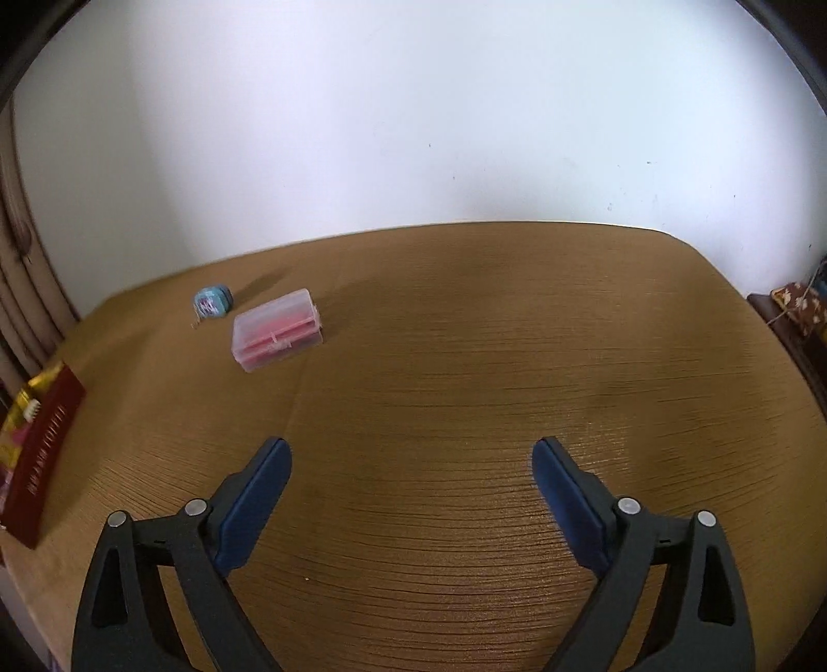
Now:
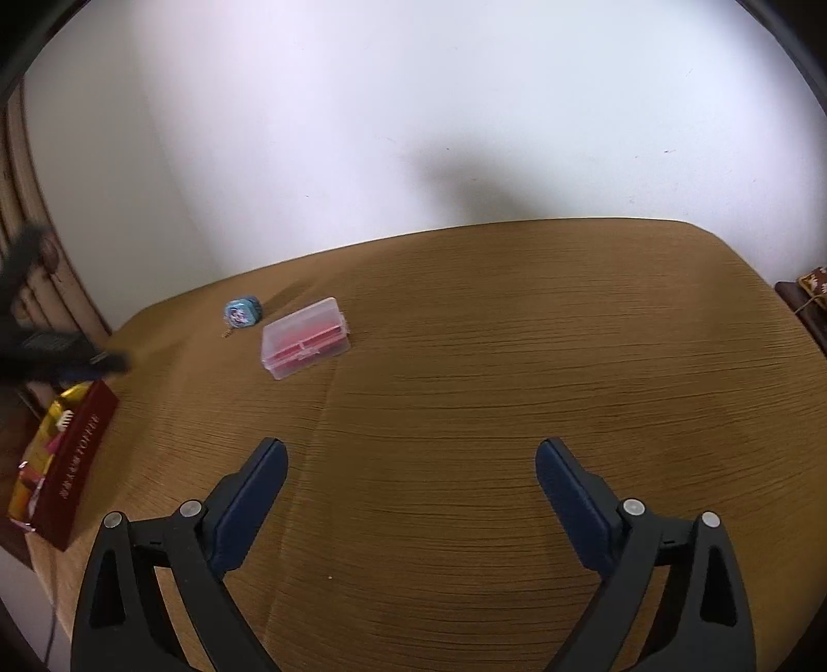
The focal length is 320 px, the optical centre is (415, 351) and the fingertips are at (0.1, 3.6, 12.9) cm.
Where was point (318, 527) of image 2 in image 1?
[293, 526]
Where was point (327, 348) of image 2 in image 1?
[300, 342]
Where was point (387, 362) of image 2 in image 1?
[362, 358]
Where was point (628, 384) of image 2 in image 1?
[606, 387]
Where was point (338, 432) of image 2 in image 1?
[312, 428]
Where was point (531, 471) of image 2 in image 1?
[518, 470]
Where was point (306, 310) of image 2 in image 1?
[278, 302]
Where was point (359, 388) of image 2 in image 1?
[333, 385]
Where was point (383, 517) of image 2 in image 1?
[362, 517]
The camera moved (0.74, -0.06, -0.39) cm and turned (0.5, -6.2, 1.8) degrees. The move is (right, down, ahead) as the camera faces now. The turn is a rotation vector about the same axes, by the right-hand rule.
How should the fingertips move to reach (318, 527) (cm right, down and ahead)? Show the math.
Same point in image 1: (293, 526)
Lens distortion: too large to triangulate
Depth by eye ≈ 14.3 cm
Right of the camera ≈ -5.0 cm
Down from the camera ≈ 9.1 cm
Offset = (right, down, depth) - fingertips = (-5.0, 9.1, 14.3) - (0.1, 3.6, 12.9) = (-5.1, 5.5, 1.4) cm
If I closed now, would that point be between the fingertips? no
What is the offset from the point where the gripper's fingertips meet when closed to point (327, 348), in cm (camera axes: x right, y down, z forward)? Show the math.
Same point in image 1: (300, 342)
Lens distortion: too large to triangulate
Depth by eye ≈ 24.4 cm
Right of the camera = (x - centre x) * depth / focal length = (327 - 415) * 24.4 / 320 = -6.7 cm
Down from the camera = (y - centre y) * depth / focal length = (348 - 351) * 24.4 / 320 = -0.2 cm
Offset = (right, down, depth) - fingertips = (-6.7, -0.2, 24.4) - (0.1, 3.6, 12.9) = (-6.8, -3.8, 11.5) cm
If I closed now, would that point be between the fingertips? no
